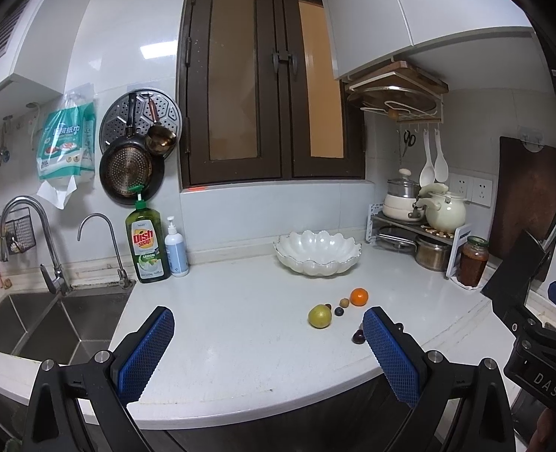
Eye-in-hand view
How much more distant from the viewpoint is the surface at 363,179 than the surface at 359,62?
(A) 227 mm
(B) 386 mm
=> (B)
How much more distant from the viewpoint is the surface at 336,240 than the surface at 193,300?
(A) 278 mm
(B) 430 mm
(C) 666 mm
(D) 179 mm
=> (A)
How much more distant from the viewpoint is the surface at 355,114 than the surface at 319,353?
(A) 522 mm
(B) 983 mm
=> (A)
